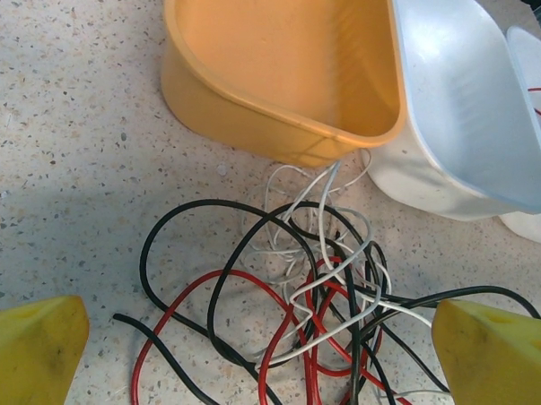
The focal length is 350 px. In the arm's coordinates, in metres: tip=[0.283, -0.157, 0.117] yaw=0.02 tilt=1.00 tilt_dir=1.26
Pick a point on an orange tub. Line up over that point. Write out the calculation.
Orange tub: at (283, 68)
Going straight down, the gripper lands at: (165, 335)
Error right in the image: about 0.070 m
Error up in the image: about 0.206 m
Image right, in the arm's axes = (cos(yaw), sin(yaw)) = (cos(0.02), sin(0.02)) = (1.000, 0.020)
Image up, in the arm's axes = (-sin(yaw), cos(yaw)) = (-0.020, 1.000)
Move = error right * image right + error up * image up = 0.070 * (1.000, 0.020) + 0.206 * (-0.020, 1.000) = (0.066, 0.207) m
New position = tip + move = (0.283, -0.157) + (0.066, 0.207) = (0.349, 0.050) m
Distance to move = sqrt(0.066^2 + 0.207^2) = 0.217 m
Lined up already (within 0.02 m)? 0.217 >= 0.02, so no
